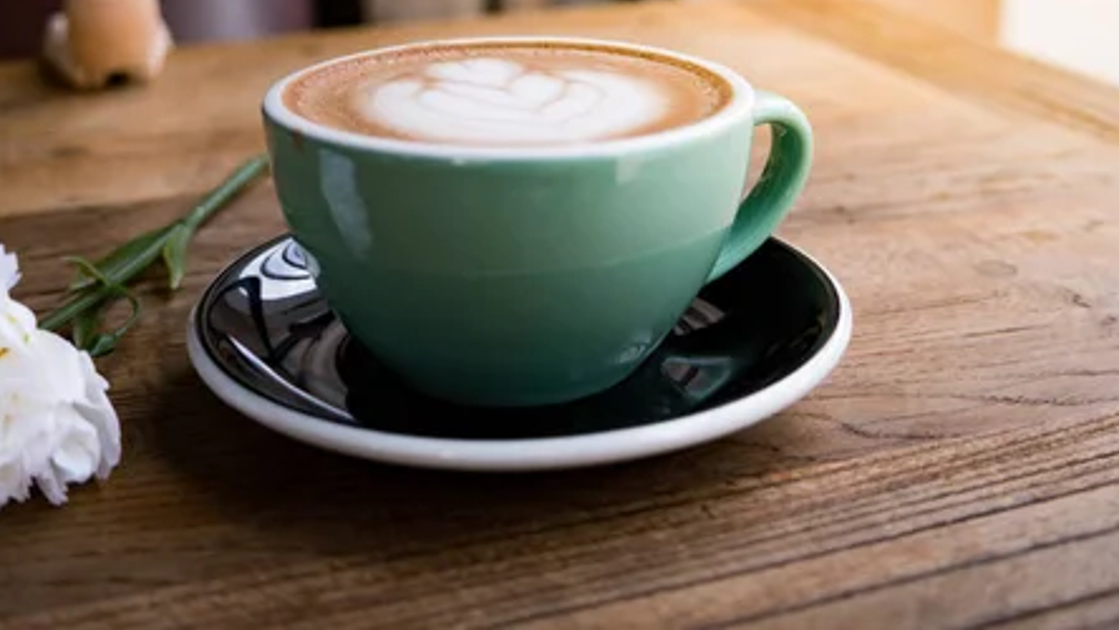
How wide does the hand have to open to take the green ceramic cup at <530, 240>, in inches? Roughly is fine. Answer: Close to 4 in.
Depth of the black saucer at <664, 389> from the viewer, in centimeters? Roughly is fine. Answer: 50 cm or so.
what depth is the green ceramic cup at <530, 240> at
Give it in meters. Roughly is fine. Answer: Roughly 0.46 m.
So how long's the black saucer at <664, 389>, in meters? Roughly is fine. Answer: 0.15 m, roughly.
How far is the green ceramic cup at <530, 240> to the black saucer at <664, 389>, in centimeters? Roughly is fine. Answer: It comes to 6 cm.
